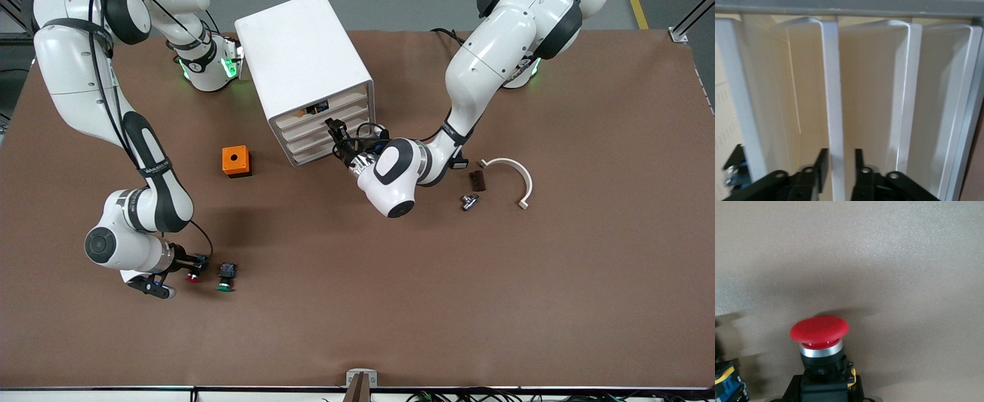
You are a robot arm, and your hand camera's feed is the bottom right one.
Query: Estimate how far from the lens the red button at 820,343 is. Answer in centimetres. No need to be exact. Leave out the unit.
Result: 13
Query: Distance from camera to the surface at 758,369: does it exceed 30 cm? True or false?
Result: false
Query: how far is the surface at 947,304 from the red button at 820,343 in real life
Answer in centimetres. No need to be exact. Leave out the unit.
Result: 10
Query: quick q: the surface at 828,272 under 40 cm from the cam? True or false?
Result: true
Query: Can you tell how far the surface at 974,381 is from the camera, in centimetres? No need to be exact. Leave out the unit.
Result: 16
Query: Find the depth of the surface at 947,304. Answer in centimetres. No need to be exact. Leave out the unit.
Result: 15
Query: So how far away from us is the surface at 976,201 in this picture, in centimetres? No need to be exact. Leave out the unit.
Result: 14
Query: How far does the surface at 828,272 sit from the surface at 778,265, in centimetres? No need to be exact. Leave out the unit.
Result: 4
